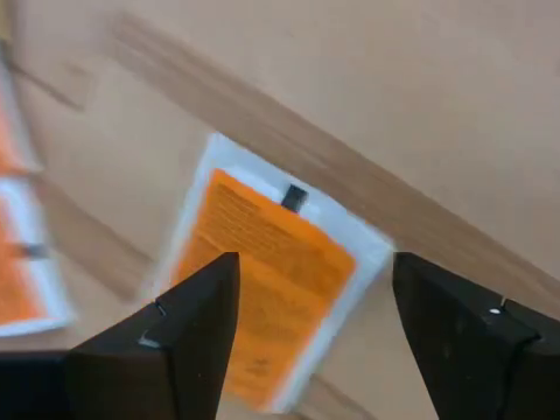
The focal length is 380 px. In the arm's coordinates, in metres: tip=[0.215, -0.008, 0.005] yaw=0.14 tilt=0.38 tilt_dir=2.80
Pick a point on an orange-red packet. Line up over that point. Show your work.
Orange-red packet: pixel (312, 252)
Spot straight below the gripper: (336, 257)
Error right in the image: about -0.009 m
Error up in the image: about 0.001 m
Image right, in the arm's axes = (cos(yaw), sin(yaw)) = (cos(0.14), sin(0.14)) = (0.990, 0.140)
Image up, in the arm's axes = (-sin(yaw), cos(yaw)) = (-0.140, 0.990)
Move = error right * image right + error up * image up = -0.009 * (0.990, 0.140) + 0.001 * (-0.140, 0.990) = (-0.009, 0.000) m
New position = tip + move = (0.215, -0.008) + (-0.009, 0.000) = (0.206, -0.008) m
Length of the move = sqrt((-0.009)^2 + 0.000^2) = 0.009 m
Lined up before the move (within 0.02 m)? 0.009 < 0.02, so yes
